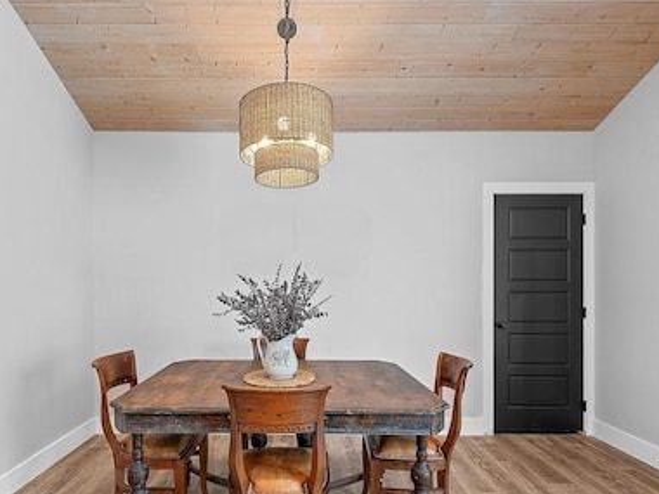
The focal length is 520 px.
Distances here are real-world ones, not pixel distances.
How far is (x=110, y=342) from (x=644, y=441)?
4.22 meters

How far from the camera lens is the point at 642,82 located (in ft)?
13.4

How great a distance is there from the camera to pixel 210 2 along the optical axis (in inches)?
125

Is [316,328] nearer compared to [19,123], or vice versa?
[19,123]

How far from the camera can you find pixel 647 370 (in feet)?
12.7

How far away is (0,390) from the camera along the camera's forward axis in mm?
2801

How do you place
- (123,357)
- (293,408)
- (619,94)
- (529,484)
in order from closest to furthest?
(293,408), (123,357), (529,484), (619,94)

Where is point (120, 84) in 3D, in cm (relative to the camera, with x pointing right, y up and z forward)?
(-155, 119, 379)

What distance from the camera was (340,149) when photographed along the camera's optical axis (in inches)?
177

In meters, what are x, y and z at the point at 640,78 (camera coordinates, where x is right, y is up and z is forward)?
(2.26, 1.21, 4.07)

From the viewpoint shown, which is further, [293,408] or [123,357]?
[123,357]

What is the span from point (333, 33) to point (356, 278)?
194cm

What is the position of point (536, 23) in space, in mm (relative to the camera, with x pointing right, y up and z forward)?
(1288, 1394, 3477)

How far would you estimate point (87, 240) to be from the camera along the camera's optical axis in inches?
165

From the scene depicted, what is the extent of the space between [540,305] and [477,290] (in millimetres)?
536

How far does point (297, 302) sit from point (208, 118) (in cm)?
247

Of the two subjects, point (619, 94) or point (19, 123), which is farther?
point (619, 94)

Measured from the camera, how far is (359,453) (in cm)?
376

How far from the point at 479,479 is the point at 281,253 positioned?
2269mm

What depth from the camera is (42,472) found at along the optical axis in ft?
10.5

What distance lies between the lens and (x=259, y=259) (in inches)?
173

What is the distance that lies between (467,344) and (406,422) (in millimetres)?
2571

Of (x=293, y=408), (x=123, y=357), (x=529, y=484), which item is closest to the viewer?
(x=293, y=408)
